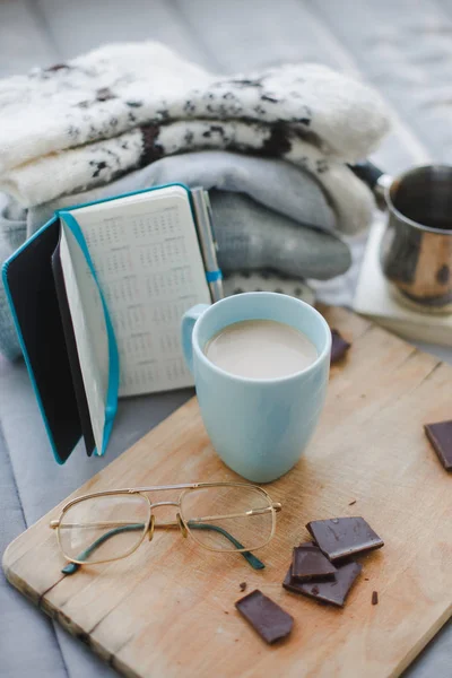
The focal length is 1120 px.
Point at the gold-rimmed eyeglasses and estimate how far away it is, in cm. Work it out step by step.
Pixel: (194, 519)
Edge pixels: (52, 528), (280, 507)
Apparent size = sqrt((280 - 52)**2 + (528 - 507)**2) = 229 px
Actual size ~ 14.1 cm
Distance from the camera = focal length * actual size / apparent size = 1120 * 14.1 / 229 = 69.0 cm
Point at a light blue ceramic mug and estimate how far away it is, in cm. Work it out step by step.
Pixel: (257, 405)
Edge pixels: (245, 294), (268, 481)
Apparent size = sqrt((268 - 245)**2 + (481 - 294)**2) = 188 px
Actual size ~ 11.4 cm
Distance from the camera = focal length * actual size / apparent size = 1120 * 11.4 / 188 = 67.9 cm
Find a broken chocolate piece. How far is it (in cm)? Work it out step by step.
Pixel: (344, 537)
Edge pixels: (311, 533), (383, 541)
Apparent size = sqrt((383 - 311)**2 + (541 - 533)**2) = 72 px
Actual size ~ 4.4 cm
Distance from the camera = focal length * actual size / apparent size = 1120 * 4.4 / 72 = 68.4 cm
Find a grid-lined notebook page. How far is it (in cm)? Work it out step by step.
Pixel: (147, 281)
Edge pixels: (140, 193), (156, 390)
Apparent size = sqrt((156 - 140)**2 + (390 - 193)**2) = 198 px
Actual size ~ 13.6 cm
Distance from the camera = focal length * actual size / apparent size = 1120 * 13.6 / 198 = 76.9 cm
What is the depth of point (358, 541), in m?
0.665
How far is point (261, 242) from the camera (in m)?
0.800
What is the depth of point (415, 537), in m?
0.676
